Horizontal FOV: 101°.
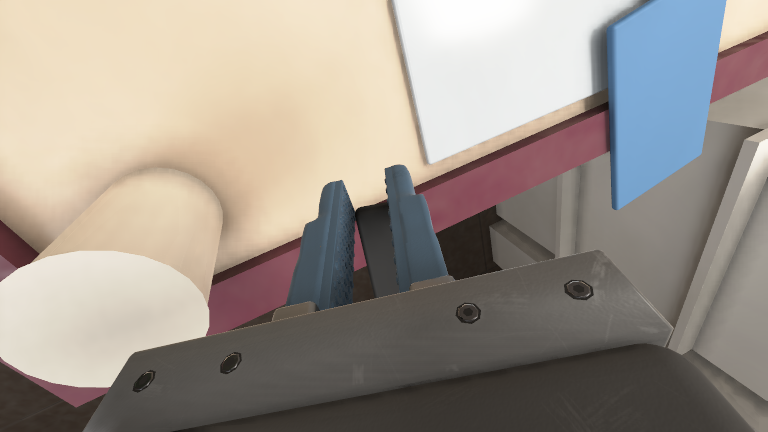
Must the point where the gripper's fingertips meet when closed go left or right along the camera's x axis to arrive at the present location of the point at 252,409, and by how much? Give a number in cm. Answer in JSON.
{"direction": "left", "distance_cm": 1.7}

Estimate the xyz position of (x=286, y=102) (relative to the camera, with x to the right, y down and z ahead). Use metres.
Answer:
(-0.085, -0.099, 0.276)

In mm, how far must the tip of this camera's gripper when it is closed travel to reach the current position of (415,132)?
196

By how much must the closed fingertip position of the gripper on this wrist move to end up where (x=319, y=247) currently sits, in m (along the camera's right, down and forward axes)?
(-0.015, 0.023, -0.043)

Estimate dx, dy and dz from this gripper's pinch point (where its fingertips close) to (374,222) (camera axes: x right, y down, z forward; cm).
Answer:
(0.3, 1.6, 0.0)

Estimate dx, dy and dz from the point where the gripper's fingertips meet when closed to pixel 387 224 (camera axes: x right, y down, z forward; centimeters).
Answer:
(0.9, 1.6, 0.0)

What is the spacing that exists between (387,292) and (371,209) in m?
0.046

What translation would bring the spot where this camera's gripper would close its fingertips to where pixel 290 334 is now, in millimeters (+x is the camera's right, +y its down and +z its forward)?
(-13, 38, -85)

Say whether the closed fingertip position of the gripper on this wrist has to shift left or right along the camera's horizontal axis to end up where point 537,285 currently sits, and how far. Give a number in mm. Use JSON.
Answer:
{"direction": "right", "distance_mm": 37}

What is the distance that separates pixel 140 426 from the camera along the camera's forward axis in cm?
6.1

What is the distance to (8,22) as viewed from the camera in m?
0.201

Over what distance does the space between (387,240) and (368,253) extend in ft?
0.039

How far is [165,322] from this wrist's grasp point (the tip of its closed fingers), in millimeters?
142

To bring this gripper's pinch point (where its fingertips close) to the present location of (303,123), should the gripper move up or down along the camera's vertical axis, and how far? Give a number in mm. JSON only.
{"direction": "up", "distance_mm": 72}

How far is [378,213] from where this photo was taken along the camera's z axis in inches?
5.99

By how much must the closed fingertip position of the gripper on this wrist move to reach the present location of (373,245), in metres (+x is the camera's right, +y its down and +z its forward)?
(0.002, 0.027, 0.004)

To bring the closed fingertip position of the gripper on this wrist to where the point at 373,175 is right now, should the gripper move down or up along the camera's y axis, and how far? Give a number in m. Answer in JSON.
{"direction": "up", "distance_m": 0.031}

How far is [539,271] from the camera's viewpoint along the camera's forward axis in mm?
64

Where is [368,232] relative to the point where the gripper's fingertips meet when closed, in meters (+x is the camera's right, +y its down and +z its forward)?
(0.000, 0.020, 0.002)

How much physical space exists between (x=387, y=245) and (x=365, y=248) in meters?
0.011
